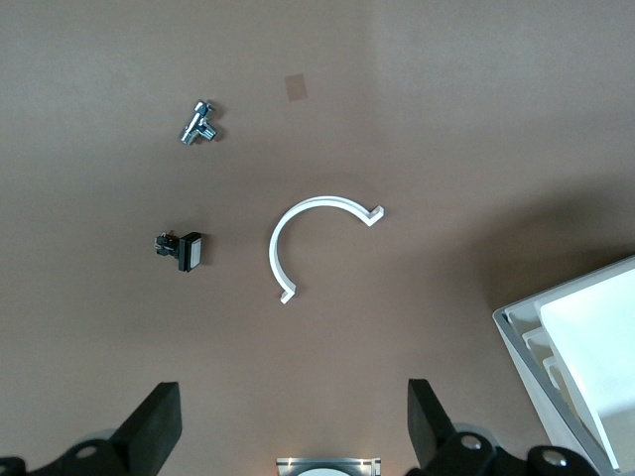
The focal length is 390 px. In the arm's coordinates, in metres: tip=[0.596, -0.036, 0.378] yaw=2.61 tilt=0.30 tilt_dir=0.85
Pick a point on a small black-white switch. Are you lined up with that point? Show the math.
Small black-white switch: pixel (183, 251)
Where the gripper would land: (327, 181)
Offset right in the image ≈ -0.204 m
Offset up in the image ≈ -0.090 m
Image right, in the arm's axes = (cos(yaw), sin(yaw)) = (cos(2.61), sin(2.61)) = (-0.862, 0.507)
Image up, in the arm's axes = (-sin(yaw), cos(yaw)) = (-0.507, -0.862)
Move = offset right × image right + offset up × image up = -0.204 × (-0.862, 0.507) + (-0.090) × (-0.507, -0.862) = (0.221, -0.026) m
Target = tip + move = (0.596, -0.036) + (0.221, -0.026) = (0.817, -0.062) m
Length of the move = √(0.221² + (-0.026)²) = 0.223 m
Lined up (within 0.02 m)? 0.223 ≥ 0.02, so no
